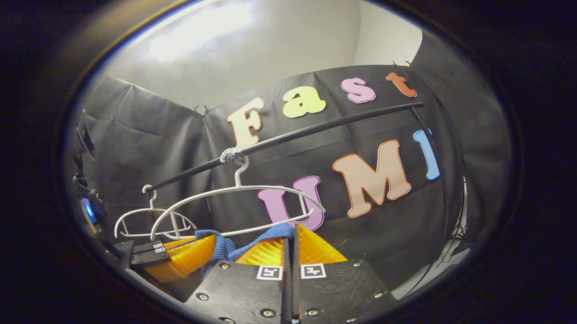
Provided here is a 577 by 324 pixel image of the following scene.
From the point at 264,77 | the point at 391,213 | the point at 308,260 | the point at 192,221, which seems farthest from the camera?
the point at 264,77

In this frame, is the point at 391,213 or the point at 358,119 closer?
the point at 358,119

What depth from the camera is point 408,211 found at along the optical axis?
19.37 inches

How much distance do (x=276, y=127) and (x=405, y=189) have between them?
2.516 feet

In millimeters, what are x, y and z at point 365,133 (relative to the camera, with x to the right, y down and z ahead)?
(374, -177, 618)

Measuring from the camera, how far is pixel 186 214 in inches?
22.73

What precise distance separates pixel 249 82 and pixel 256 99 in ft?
1.726

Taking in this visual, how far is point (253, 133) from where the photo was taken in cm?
76.3

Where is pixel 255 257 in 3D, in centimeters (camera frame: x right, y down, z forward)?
(-2.4, 7.3, 7.9)

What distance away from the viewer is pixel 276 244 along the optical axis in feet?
0.327

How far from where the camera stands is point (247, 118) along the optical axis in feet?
2.639

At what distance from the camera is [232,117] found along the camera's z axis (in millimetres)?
828

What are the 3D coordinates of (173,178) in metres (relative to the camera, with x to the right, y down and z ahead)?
(-0.319, 0.042, 0.298)

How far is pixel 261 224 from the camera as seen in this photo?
66.1 cm

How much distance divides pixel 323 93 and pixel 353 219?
78.4 centimetres

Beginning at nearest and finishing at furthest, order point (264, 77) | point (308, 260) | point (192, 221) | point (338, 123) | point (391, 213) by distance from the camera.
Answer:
point (308, 260), point (338, 123), point (391, 213), point (192, 221), point (264, 77)

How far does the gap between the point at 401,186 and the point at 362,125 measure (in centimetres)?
39.8

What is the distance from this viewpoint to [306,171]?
645mm

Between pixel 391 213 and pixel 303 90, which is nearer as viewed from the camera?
pixel 391 213

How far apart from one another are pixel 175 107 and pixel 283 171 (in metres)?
0.884

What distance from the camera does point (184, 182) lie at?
61.5 cm

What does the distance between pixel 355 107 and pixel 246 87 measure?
37.05 inches

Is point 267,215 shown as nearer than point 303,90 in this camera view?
Yes
